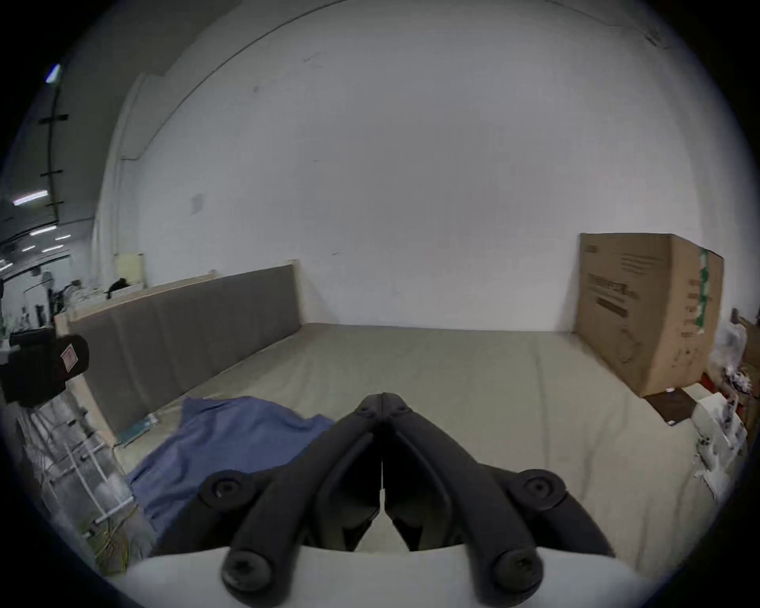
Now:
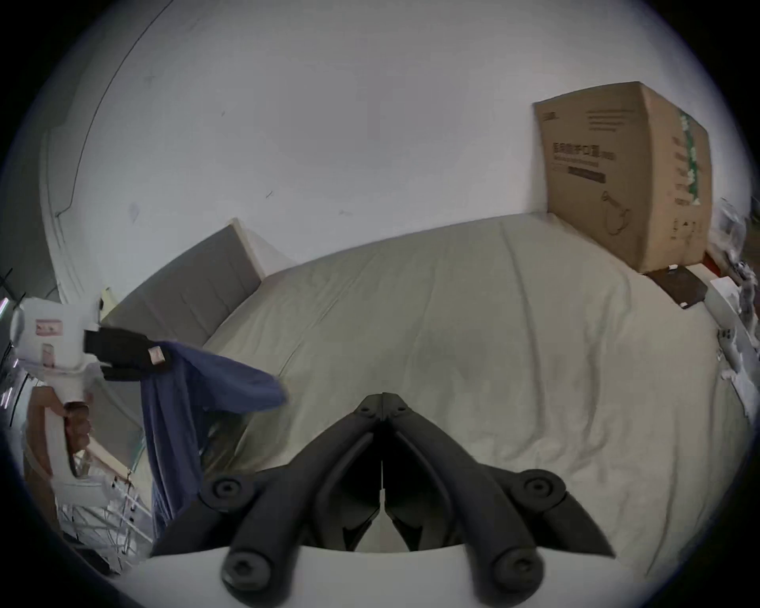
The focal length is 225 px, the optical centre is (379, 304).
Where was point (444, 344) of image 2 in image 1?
[477, 435]
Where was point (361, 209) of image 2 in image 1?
[414, 295]
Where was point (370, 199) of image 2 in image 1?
[425, 289]
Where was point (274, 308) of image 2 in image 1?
[317, 359]
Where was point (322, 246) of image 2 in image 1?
[368, 315]
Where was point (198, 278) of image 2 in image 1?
[249, 301]
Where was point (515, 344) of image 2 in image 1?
[530, 443]
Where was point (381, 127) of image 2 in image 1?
[453, 229]
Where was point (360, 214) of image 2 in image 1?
[412, 299]
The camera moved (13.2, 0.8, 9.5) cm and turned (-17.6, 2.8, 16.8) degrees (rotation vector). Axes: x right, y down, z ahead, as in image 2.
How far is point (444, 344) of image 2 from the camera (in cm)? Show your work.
In image 1: (477, 435)
Lens distortion: too large to triangulate
Depth ~ 38.3 cm
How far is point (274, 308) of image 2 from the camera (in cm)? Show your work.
In image 1: (317, 359)
Lens distortion: too large to triangulate
Depth ~ 74.7 cm
